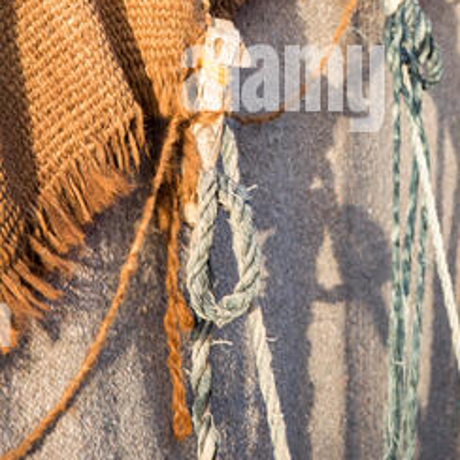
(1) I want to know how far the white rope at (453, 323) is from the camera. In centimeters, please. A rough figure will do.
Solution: 106 cm
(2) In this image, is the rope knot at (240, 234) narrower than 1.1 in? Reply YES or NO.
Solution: NO
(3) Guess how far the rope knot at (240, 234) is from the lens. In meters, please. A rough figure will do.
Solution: 0.90 m
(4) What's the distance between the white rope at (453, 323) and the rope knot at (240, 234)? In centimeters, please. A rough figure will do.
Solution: 23 cm
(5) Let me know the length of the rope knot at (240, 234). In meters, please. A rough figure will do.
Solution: 0.12 m
